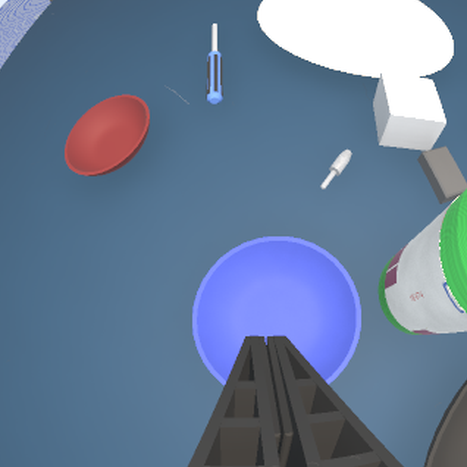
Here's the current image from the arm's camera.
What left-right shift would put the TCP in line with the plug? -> right: 7.0 cm
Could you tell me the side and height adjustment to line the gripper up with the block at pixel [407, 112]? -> right: 12.1 cm; up: 9.5 cm
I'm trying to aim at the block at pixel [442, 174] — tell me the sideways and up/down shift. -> right: 15.4 cm; up: 5.1 cm
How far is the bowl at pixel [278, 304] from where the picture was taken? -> approximately 19.4 cm
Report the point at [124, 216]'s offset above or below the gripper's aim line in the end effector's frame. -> up: 0.8 cm
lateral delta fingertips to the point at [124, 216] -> left: 10.0 cm
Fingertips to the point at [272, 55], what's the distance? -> approximately 30.1 cm
